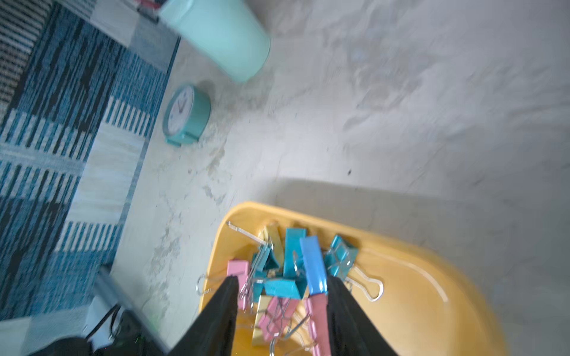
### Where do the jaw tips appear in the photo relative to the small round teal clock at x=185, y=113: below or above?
Below

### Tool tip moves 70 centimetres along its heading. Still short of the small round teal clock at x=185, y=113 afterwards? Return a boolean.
False

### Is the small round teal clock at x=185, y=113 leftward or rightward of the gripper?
Left

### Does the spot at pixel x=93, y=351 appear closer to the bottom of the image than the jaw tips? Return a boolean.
True

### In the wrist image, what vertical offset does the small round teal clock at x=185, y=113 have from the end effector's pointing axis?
Up 1.1 centimetres

